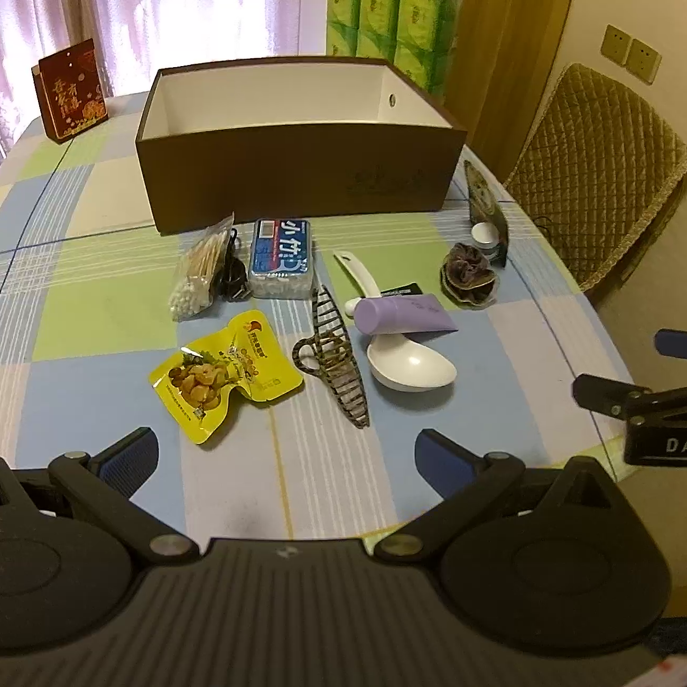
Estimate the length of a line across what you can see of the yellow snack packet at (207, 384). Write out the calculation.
Real size ≈ 10.3 cm
Edges: (167, 408), (278, 344)
Size in the image = sqrt((278 - 167)^2 + (408 - 344)^2) = 128 px
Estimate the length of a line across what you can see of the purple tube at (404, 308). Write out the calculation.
Real size ≈ 3.0 cm
Edges: (404, 295), (405, 332)
Size in the image = sqrt((405 - 404)^2 + (332 - 295)^2) = 37 px
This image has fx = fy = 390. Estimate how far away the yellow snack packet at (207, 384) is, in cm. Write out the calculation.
Distance from the camera = focal length * real size / size in the image = 390 * 10.3 / 128 = 31.4 cm
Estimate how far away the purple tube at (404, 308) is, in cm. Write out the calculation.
Distance from the camera = focal length * real size / size in the image = 390 * 3.0 / 37 = 31.6 cm
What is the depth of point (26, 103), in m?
1.144
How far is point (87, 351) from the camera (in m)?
0.321
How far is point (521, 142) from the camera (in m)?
0.898
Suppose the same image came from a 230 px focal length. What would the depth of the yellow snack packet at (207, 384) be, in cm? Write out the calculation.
Distance from the camera = focal length * real size / size in the image = 230 * 10.3 / 128 = 18.5 cm
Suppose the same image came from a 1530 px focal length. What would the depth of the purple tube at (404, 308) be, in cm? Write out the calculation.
Distance from the camera = focal length * real size / size in the image = 1530 * 3.0 / 37 = 124.1 cm
